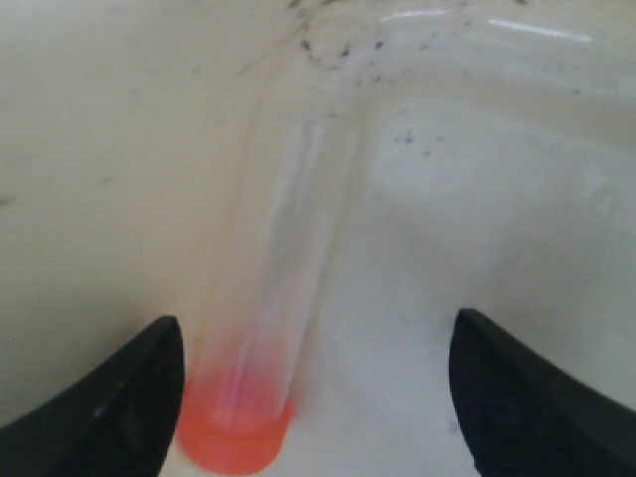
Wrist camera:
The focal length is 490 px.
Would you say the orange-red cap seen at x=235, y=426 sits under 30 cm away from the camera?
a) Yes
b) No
a

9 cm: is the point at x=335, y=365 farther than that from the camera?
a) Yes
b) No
a

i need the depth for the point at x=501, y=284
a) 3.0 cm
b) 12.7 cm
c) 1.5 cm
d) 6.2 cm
b

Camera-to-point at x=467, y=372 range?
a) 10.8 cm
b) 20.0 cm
a

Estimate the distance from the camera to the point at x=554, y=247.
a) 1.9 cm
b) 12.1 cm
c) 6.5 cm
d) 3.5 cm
b

